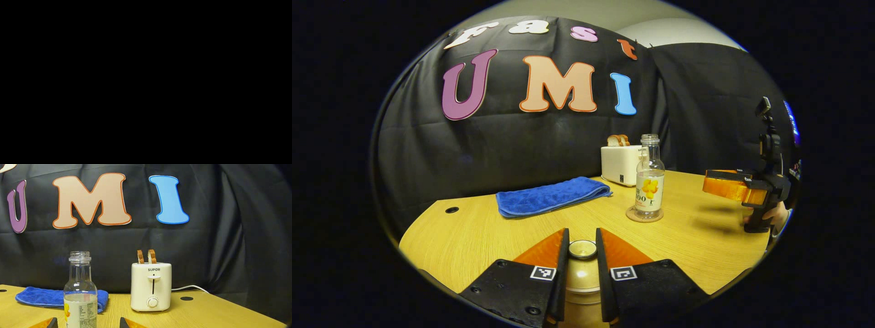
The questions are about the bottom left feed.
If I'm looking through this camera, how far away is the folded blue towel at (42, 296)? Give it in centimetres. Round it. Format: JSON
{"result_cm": 37}
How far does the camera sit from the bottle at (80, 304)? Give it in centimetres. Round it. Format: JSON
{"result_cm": 19}
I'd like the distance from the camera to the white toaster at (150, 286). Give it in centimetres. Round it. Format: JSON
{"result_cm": 40}
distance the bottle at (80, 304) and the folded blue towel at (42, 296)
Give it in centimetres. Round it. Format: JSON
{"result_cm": 32}
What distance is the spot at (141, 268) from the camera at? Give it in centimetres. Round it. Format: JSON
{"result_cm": 41}
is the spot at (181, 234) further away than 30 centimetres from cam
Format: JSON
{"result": true}
